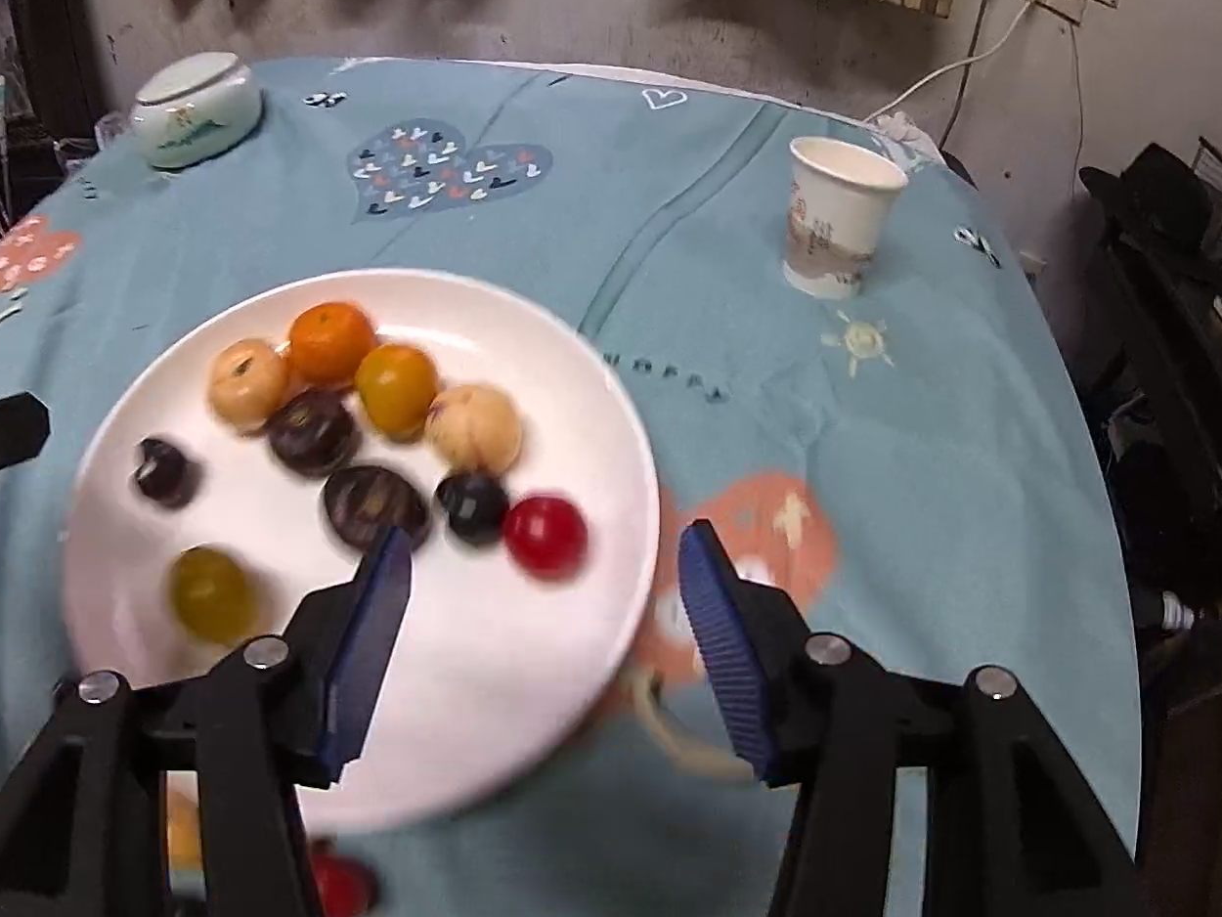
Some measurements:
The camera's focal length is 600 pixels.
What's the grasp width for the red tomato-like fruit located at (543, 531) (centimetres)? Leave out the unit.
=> 3.0
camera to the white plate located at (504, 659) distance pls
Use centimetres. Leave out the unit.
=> 20.0
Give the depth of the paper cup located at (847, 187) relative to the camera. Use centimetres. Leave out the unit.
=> 28.1
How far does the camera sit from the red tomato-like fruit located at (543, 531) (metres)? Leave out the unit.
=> 0.208
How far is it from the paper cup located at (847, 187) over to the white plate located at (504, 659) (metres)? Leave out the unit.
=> 0.281
